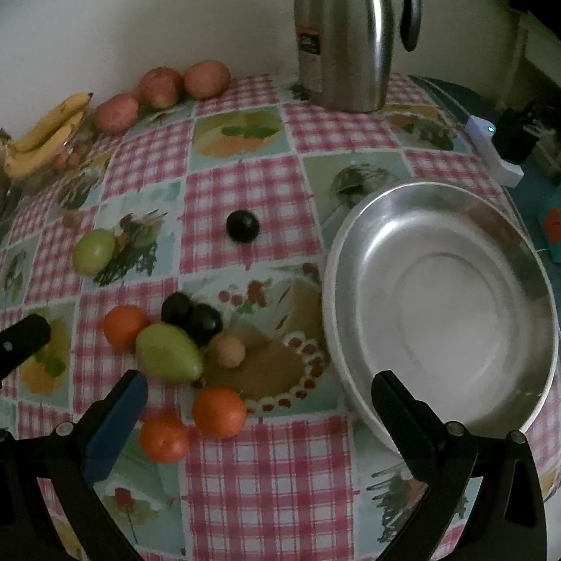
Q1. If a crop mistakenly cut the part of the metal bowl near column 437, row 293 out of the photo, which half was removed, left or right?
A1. Right

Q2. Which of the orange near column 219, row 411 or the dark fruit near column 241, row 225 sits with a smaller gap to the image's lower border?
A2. The orange

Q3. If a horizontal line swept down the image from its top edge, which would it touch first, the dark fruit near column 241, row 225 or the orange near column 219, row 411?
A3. The dark fruit

